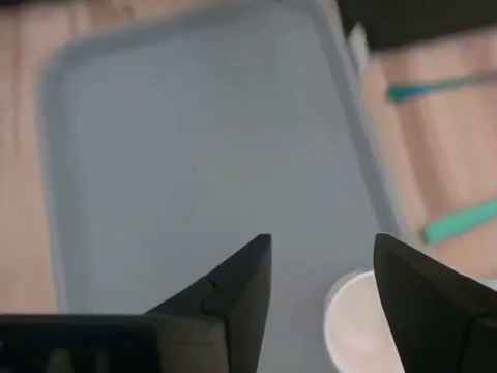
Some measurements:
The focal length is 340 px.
What side-to-side motion aligns the claw with the cup at (357, 323)? [centimetres] Round it. Count right as positive.

6

Advance the TCP 30 cm along its approach direction: would it remain short of the cup at (357, 323)? Write 1 for yes and 0 for no.

0

